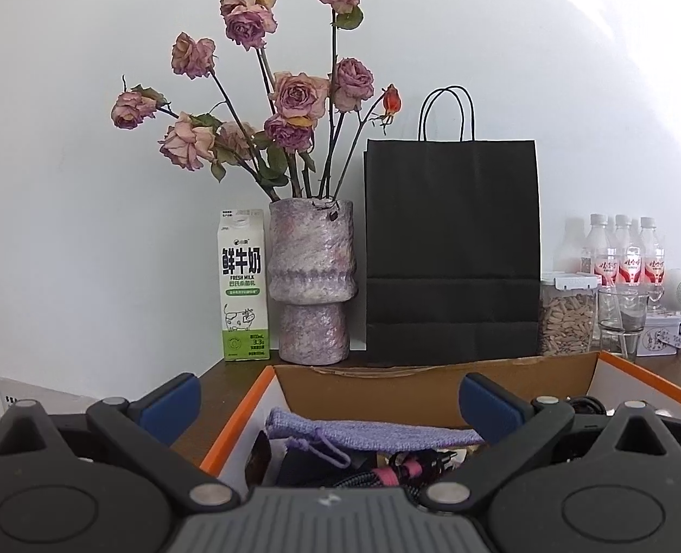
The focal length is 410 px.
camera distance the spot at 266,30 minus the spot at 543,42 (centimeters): -18
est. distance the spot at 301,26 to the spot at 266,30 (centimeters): 27
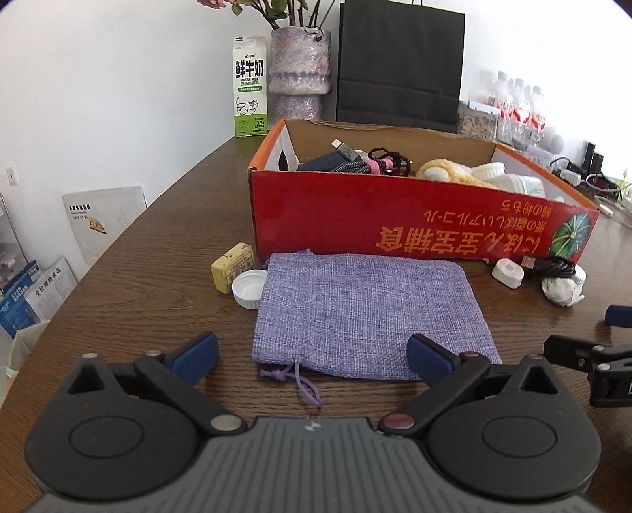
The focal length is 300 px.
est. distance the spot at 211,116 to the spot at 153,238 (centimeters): 54
